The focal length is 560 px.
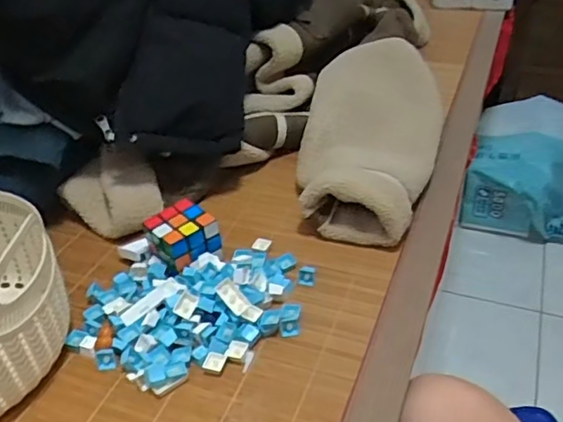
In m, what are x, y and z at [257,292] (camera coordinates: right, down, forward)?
(-0.024, 0.084, 0.584)

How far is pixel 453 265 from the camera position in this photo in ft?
4.139

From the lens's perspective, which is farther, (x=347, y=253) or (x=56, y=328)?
(x=347, y=253)

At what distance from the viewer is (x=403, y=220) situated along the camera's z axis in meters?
0.630

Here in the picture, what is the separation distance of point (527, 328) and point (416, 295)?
656mm

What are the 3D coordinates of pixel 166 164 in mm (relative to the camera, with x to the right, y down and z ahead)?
(-147, -59, 736)

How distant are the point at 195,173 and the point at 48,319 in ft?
0.990

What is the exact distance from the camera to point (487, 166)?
1258 millimetres

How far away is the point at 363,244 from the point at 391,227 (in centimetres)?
4.3

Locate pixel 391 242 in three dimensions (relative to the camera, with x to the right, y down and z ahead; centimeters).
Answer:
(12.7, 3.6, 63.7)

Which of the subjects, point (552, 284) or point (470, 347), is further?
point (552, 284)

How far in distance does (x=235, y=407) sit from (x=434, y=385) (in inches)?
7.23

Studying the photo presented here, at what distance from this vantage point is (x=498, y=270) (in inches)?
49.21

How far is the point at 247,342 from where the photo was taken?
546mm

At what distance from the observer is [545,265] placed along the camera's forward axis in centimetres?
125.6

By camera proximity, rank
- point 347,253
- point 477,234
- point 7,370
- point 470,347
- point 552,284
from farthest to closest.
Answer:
point 477,234 > point 552,284 > point 470,347 > point 347,253 > point 7,370

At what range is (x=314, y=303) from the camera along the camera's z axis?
59.4cm

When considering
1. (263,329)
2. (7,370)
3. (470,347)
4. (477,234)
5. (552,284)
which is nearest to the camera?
(7,370)

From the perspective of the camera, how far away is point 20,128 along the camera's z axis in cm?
68.4

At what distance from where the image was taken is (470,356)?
1.081 m

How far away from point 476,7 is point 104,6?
0.904m

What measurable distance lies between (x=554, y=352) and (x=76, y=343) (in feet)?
2.977

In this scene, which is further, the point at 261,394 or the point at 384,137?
the point at 384,137
